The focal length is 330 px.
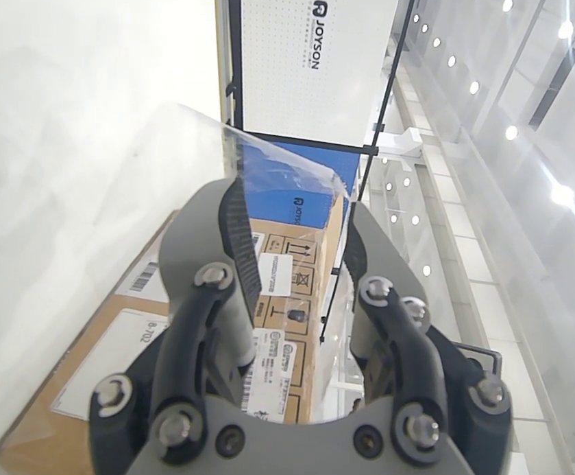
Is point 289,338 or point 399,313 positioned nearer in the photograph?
point 399,313

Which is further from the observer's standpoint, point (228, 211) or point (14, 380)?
point (14, 380)

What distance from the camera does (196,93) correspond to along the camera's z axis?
0.354 m

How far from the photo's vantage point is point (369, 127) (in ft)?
7.595

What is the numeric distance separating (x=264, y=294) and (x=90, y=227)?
0.432 ft

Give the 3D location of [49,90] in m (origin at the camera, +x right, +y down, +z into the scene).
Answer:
(-0.126, -0.077, 0.167)

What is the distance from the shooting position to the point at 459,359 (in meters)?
0.078

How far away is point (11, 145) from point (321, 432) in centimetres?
18.3

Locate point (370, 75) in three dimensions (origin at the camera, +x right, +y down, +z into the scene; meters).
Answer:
(0.547, -1.071, 2.056)

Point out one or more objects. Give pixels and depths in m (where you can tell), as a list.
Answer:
- clear plastic film [279,156]
- labelled carton [114,357]: 0.211 m

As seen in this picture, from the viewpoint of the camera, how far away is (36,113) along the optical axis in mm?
163

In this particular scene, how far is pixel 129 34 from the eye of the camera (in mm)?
220

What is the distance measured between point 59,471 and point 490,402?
199 millimetres

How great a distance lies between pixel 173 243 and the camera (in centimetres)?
10.4

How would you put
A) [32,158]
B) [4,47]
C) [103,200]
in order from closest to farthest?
[4,47] < [32,158] < [103,200]

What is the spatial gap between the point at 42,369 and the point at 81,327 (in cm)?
3.5

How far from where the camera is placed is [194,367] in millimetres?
75

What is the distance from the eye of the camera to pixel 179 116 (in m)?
0.322
